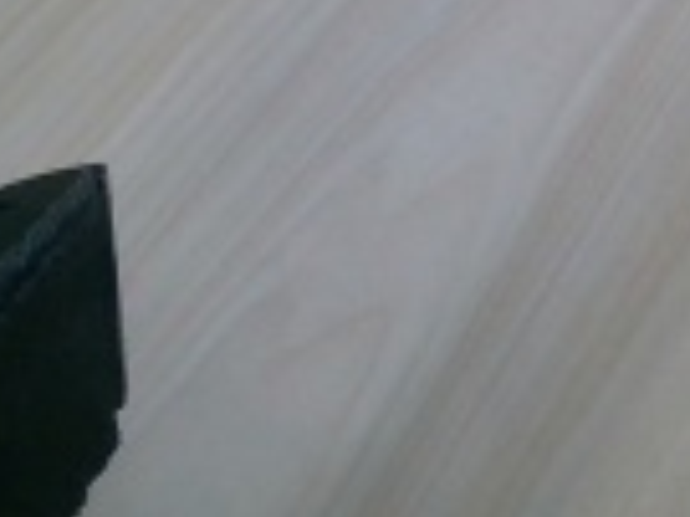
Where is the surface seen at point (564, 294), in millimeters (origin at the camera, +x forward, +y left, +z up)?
(244, -49, -8)

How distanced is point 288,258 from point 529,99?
68mm

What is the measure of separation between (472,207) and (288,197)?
0.140 feet

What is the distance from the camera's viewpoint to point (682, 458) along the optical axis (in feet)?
0.755

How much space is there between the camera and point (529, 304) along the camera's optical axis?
24.4 centimetres

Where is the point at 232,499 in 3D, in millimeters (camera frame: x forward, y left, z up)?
(240, 23, -50)

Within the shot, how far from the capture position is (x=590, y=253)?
0.806 ft

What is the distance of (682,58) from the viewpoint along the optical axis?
0.258 m

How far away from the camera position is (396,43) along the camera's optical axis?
0.269 metres

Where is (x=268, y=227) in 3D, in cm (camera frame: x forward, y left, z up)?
(25.8, 1.7, 0.8)

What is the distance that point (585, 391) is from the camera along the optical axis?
237 mm

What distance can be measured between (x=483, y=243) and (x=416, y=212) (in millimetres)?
17

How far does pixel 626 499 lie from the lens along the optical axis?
229 mm

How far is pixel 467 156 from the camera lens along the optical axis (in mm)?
257

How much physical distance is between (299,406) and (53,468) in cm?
15.9

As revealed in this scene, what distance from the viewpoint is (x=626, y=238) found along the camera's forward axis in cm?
24.6

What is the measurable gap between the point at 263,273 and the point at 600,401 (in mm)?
80
